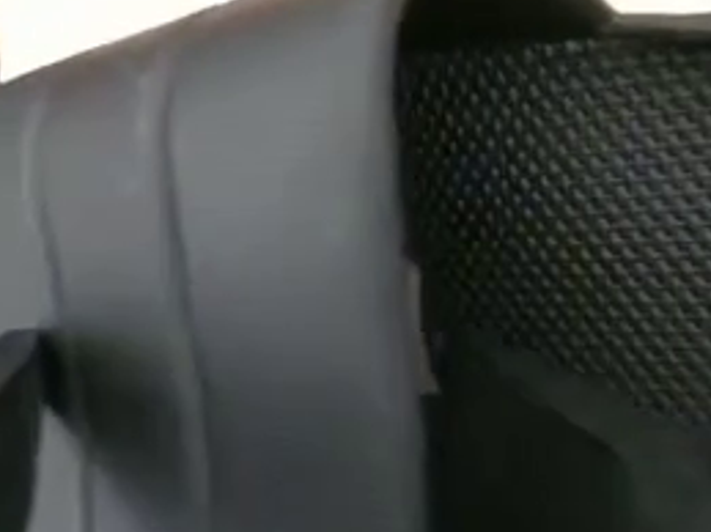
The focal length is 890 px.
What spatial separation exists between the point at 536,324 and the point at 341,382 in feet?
0.145

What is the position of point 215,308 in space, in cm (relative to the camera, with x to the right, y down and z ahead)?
(-1.5, 0.4, 9.3)

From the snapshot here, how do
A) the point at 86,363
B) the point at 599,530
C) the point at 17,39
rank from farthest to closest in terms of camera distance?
the point at 17,39 → the point at 86,363 → the point at 599,530

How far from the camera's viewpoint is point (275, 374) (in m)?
0.091

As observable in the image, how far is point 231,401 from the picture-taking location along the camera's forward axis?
3.73 inches

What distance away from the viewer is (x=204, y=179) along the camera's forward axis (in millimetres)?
90

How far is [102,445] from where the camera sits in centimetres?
10.8

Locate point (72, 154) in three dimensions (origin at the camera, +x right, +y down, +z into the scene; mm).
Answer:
(-34, -13, 101)

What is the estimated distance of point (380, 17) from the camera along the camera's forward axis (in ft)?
0.268

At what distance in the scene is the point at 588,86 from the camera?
11.5cm

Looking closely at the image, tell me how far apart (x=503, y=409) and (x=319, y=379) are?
19 mm

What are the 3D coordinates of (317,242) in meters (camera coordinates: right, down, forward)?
(-0.004, -0.002, 0.085)

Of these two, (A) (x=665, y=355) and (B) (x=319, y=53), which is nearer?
(B) (x=319, y=53)

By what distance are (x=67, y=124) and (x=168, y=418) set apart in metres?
0.037

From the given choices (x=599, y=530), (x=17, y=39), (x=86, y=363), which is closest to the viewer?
(x=599, y=530)

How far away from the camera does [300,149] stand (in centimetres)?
8.5

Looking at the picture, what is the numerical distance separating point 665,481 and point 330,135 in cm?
3.9

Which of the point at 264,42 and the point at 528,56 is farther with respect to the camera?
the point at 528,56

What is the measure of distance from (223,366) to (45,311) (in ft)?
0.103

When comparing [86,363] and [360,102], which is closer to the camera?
[360,102]

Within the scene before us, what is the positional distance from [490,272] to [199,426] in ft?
0.154

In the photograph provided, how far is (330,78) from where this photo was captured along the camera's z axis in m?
0.083

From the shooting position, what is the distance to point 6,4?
352 mm
